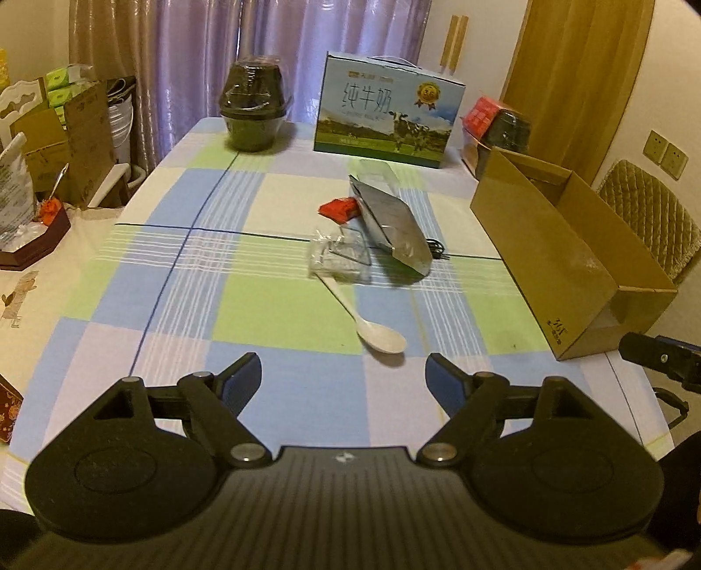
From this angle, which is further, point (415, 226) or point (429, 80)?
point (429, 80)

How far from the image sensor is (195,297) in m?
0.325

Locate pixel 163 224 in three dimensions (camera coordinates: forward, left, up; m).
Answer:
(0.399, 0.250, 0.077)

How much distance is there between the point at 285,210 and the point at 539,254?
359mm

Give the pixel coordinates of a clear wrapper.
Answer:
(338, 259)

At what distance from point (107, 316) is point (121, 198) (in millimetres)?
1234

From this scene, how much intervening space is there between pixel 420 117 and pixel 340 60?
0.193 m

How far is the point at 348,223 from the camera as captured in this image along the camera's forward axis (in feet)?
1.524

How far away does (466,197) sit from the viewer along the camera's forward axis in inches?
23.47

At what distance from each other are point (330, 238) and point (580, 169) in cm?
98.0

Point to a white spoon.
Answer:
[373,334]

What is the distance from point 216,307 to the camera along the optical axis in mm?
322

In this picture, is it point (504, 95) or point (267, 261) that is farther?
point (504, 95)

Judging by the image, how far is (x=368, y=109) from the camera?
0.563 m

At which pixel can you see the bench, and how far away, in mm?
[272,308], 336 mm

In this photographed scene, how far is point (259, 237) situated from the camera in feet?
1.353

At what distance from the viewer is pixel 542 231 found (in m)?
0.373

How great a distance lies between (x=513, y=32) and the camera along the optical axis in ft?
1.931

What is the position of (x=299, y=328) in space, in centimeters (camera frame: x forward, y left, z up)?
(32.4, 4.5, -4.8)

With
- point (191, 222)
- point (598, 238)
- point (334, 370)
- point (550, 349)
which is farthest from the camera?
point (598, 238)
